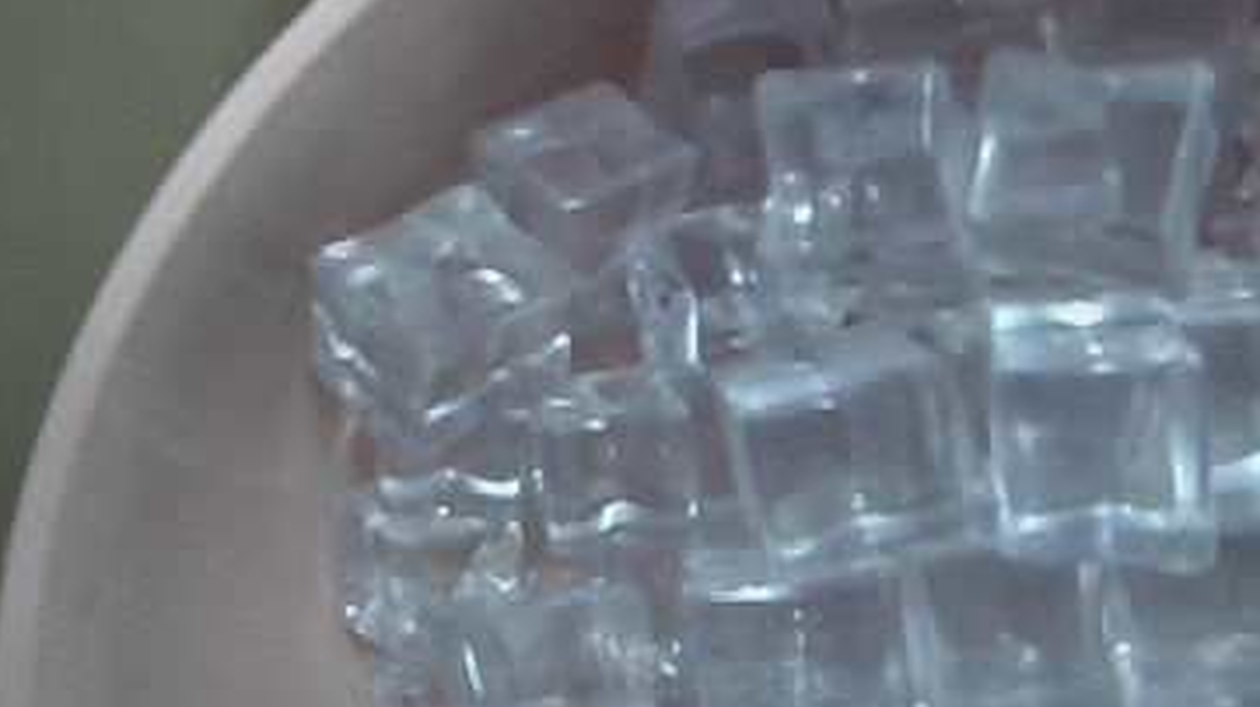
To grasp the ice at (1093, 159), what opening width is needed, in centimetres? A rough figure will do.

Around 3 centimetres.

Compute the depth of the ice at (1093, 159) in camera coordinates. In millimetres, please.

Around 179 millimetres.

